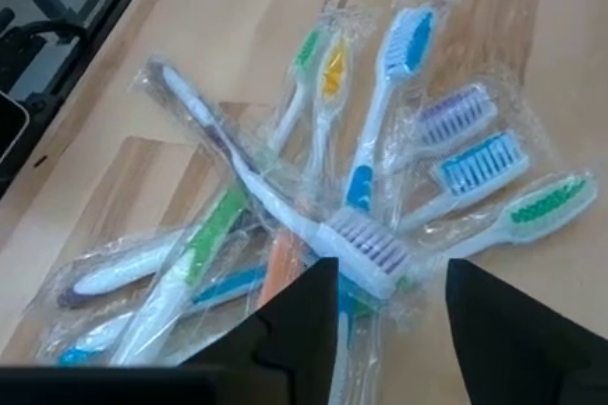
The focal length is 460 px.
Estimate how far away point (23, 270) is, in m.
0.197
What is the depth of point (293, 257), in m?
0.148
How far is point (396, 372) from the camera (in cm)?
14.0
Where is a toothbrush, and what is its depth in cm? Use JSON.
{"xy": [487, 166], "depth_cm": 15.3}
